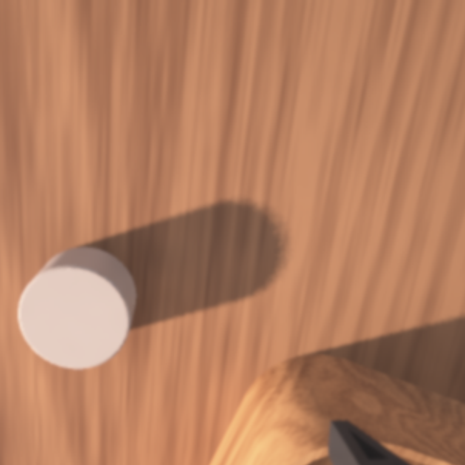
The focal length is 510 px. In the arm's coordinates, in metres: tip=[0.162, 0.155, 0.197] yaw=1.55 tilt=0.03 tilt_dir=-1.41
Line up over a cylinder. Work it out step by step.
Cylinder: pixel (79, 308)
Where the gripper would land: (155, 294)
Error right in the image ≈ -0.026 m
Error up in the image ≈ 0.004 m
Image right, in the arm's axes = (cos(yaw), sin(yaw)) = (cos(1.55), sin(1.55)) = (0.021, 1.000)
Image up, in the arm's axes = (-sin(yaw), cos(yaw)) = (-1.000, 0.021)
Move = error right × image right + error up × image up = -0.026 × (0.021, 1.000) + 0.004 × (-1.000, 0.021) = (-0.005, -0.026) m
Target = tip + move = (0.162, 0.155) + (-0.005, -0.026) = (0.157, 0.129) m
Distance to move = √((-0.005)² + (-0.026)²) = 0.026 m
Already lined up (within 0.02 m)? 0.026 ≥ 0.02, so no
